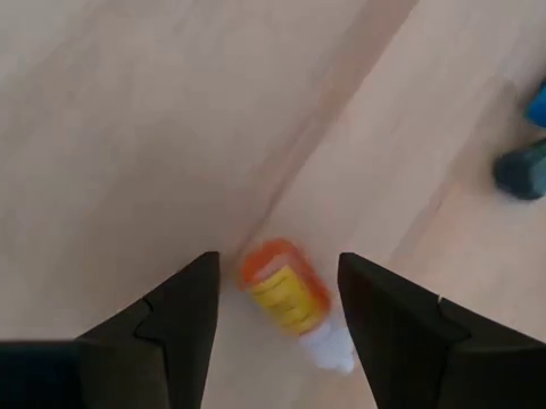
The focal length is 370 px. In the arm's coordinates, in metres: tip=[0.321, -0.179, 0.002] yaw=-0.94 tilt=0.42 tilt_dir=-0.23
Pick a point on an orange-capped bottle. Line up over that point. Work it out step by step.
Orange-capped bottle: at (294, 298)
Going straight down, the gripper lands at: (281, 271)
Gap right in the picture ≈ -0.002 m
Gap up in the picture ≈ -0.005 m
Picture right, in the arm's axes = (cos(yaw), sin(yaw)) = (cos(-0.94), sin(-0.94)) = (0.590, -0.808)
Picture up, in the arm's axes = (-sin(yaw), cos(yaw)) = (0.808, 0.590)
Move = gap right × picture right + gap up × picture up = -0.002 × (0.590, -0.808) + (-0.005) × (0.808, 0.590) = (-0.005, -0.001) m
Target = tip + move = (0.321, -0.179) + (-0.005, -0.001) = (0.316, -0.180) m
Distance to move = √((-0.005)² + (-0.001)²) = 0.005 m
Lined up before the move (within 0.02 m)? 0.005 < 0.02, so yes
